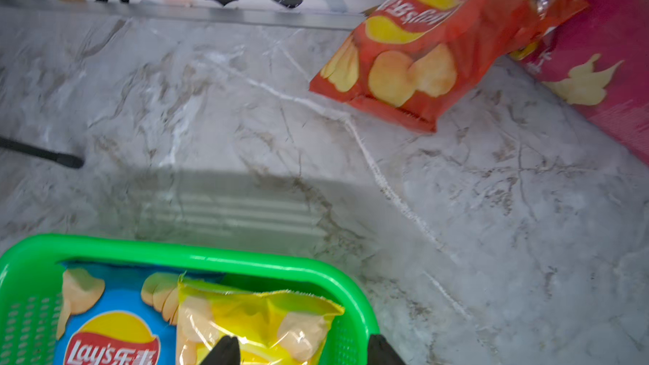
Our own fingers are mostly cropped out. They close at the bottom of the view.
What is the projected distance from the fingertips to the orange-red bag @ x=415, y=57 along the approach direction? ~162 millimeters
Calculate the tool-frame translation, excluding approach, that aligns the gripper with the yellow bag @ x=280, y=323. 22 millimeters to the left; 93 millimeters down
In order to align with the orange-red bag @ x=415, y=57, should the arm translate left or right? right
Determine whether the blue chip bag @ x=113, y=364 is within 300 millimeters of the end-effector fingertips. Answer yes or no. yes
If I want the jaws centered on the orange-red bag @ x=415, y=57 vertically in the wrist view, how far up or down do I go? 102 millimeters up
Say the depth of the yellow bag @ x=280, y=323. ~215 millimeters
